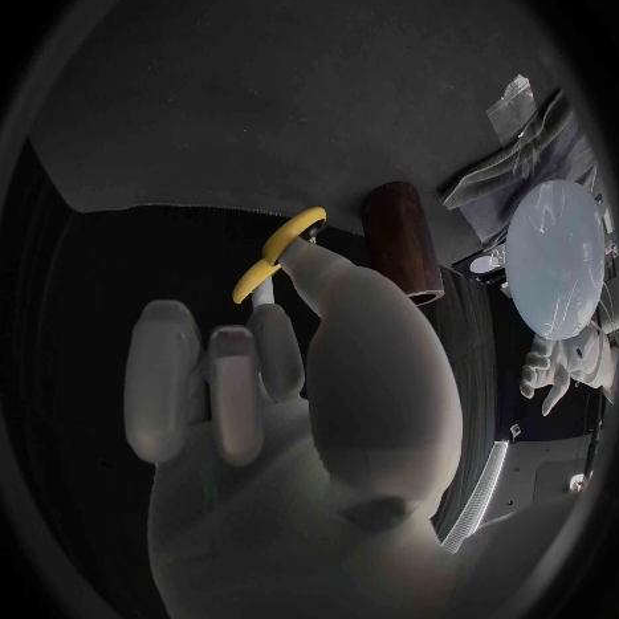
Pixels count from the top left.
Determine whether the spot at (395, 207) is located at a distance greater than 0.3 m from the camera. True or false?
=> False
Give the pixel coordinates of a brown cup. Don't guess: give "N/A" if it isn't shown.
=> (402, 240)
Which is nearer to us in this shot, the spot at (411, 251) or the spot at (365, 118)?
=> The spot at (365, 118) is closer.
